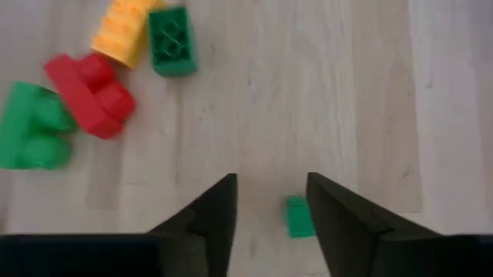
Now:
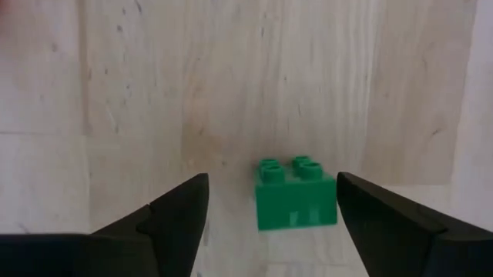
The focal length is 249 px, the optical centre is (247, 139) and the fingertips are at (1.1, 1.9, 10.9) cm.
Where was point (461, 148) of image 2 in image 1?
[425, 186]
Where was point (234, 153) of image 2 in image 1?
[271, 192]
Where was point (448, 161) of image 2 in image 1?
[418, 196]
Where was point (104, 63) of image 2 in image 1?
[190, 138]
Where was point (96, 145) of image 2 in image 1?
[183, 189]
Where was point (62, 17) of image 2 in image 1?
[168, 114]
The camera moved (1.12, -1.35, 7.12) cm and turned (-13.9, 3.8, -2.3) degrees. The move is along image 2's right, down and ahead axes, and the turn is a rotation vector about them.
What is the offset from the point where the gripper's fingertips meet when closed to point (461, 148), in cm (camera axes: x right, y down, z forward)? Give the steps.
Match in image 1: (425, 186)
Lens distortion: small
Corrected for the turn = (425, 186) rotated by (13.9, -3.8, 2.3) degrees = (397, 131)
Parallax in x = 397 - 461 = -64 px
Pixels from centre = 397 - 247 = 150 px
Depth = (focal length * move right - pixels from centre * move ahead) / parallax = (249 * 1.12 - 150 * 7.12) / (-64) = (278.88 - 1068) / (-64) = -789.12 / (-64) = 12.3 cm
Right of the camera = (x - centre x) * depth / focal length = (461 - 247) * 12.3 / 249 = 10.6 cm
Down from the camera = (y - centre y) * depth / focal length = (148 - 139) * 12.3 / 249 = 0.4 cm
From the fingertips = (right, down, depth) - fingertips = (10.6, 0.4, 12.3) - (1.1, 1.9, 10.9) = (9.5, -1.5, 1.4) cm
Between the fingers? no
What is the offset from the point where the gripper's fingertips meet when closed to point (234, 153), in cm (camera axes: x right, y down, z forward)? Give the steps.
Match in image 1: (271, 192)
Lens distortion: small
Corrected for the turn = (271, 192) rotated by (13.9, -3.8, 2.3) degrees = (253, 131)
Parallax in y = 131 - 153 = -22 px
Pixels from centre = 131 - 139 = -8 px
Depth = (focal length * move down - pixels from centre * move ahead) / parallax = (249 * (-1.35) - (-8) * 7.12) / (-22) = (-336.15 - (-56.96)) / (-22) = -279.19 / (-22) = 12.7 cm
Right of the camera = (x - centre x) * depth / focal length = (234 - 247) * 12.7 / 249 = -0.7 cm
Down from the camera = (y - centre y) * depth / focal length = (153 - 139) * 12.7 / 249 = 0.7 cm
From the fingertips = (right, down, depth) - fingertips = (-0.7, 0.7, 12.7) - (1.1, 1.9, 10.9) = (-1.8, -1.2, 1.8) cm
Between the fingers? no
